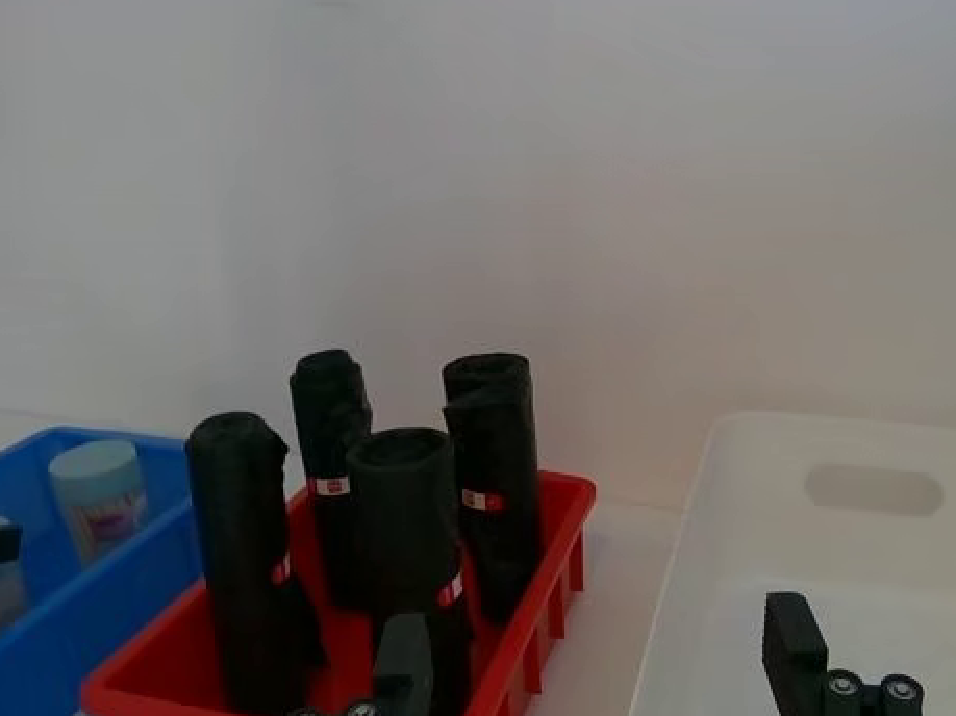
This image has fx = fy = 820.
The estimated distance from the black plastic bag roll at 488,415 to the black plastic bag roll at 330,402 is 9.2 cm.
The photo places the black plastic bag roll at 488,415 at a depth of 42.8 cm.
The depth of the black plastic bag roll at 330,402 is 44.9 cm.
